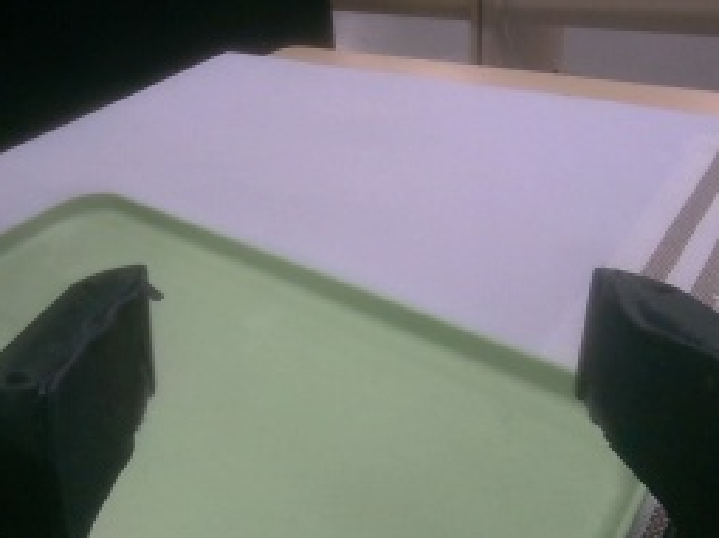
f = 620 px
I want to know how far the tray seen at <277, 345> is from the camera. Report lengths in meters. Answer in JSON.
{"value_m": 0.283}
distance camera point <308, 240>
Report lengths in meters. Answer in JSON.
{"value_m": 0.357}
Relative to the camera, is point <12, 328> nearer than point <218, 21>? Answer in JSON.
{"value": true}
Find the depth of point <179, 4>. Report lengths in meters. Answer in JSON.
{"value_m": 1.062}
